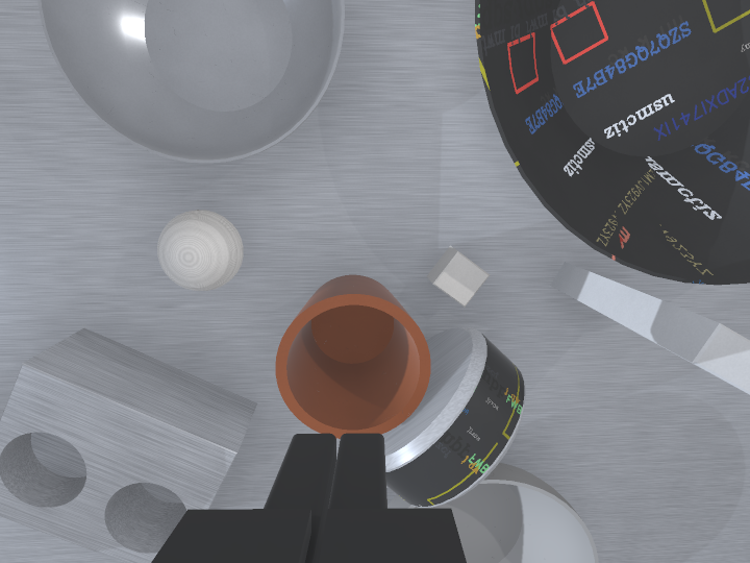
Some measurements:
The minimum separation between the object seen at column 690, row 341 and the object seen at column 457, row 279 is 42 millimeters.
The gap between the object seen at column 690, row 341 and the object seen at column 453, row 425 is 44 millimeters.
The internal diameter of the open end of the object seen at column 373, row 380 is 56 millimeters.
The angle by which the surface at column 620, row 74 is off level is 0 degrees.
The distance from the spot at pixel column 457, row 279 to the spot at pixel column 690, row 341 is 106 millimeters.
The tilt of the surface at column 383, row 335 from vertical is 90 degrees.
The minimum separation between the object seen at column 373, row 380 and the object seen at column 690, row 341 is 80 millimeters.
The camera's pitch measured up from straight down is 13 degrees.
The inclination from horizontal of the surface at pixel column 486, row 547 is 0 degrees.
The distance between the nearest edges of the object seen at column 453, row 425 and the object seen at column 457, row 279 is 10 millimeters.
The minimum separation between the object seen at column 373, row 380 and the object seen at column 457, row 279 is 20 millimeters.
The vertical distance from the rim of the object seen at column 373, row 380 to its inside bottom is 62 millimeters.
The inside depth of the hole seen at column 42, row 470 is 23 millimeters.
